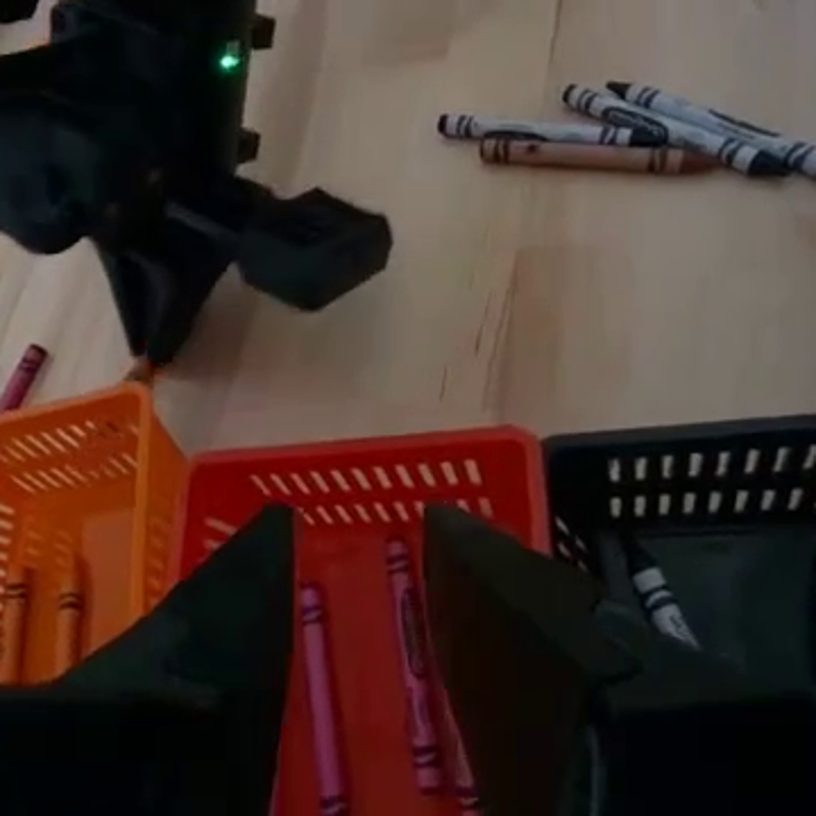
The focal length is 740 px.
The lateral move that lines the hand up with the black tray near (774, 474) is 120 millimeters to the right.
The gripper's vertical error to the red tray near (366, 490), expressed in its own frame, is 52 millimeters down.
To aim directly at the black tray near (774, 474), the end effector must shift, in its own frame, down.
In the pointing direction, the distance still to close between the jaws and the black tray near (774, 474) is 88 millimeters.
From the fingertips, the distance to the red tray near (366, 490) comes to 136 millimeters.
